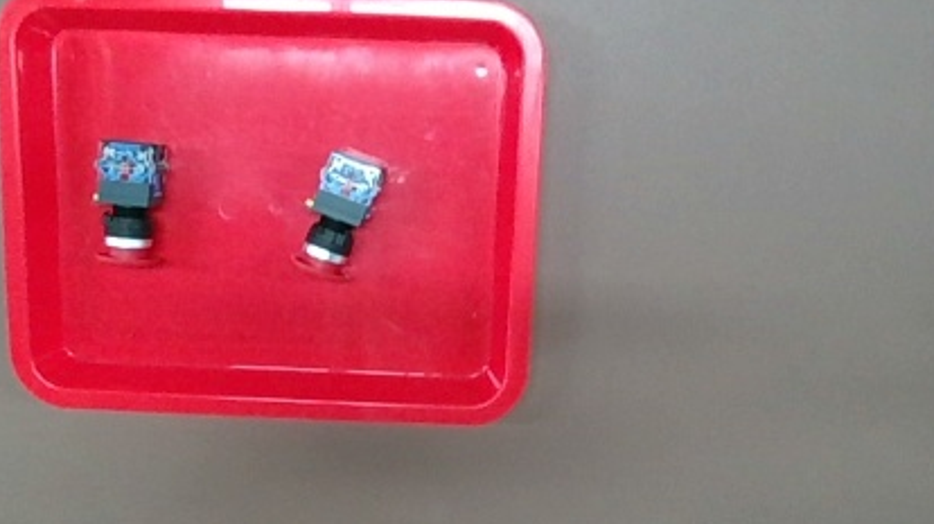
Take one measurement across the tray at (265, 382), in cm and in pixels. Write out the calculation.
Real span ≈ 33.3 cm
Edges: (2, 195), (538, 213)
Span in pixels = √((538 − 2)² + (213 − 195)²) = 536 px
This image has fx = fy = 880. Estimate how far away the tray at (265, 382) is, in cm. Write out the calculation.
Depth = focal length × real span ÷ span in pixels = 880 × 33.3 ÷ 536 = 54.7 cm
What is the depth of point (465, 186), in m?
0.563
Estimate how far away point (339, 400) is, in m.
0.566
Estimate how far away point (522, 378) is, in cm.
55.9
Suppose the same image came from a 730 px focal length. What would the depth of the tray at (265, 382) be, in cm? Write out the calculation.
Depth = focal length × real span ÷ span in pixels = 730 × 33.3 ÷ 536 = 45.4 cm
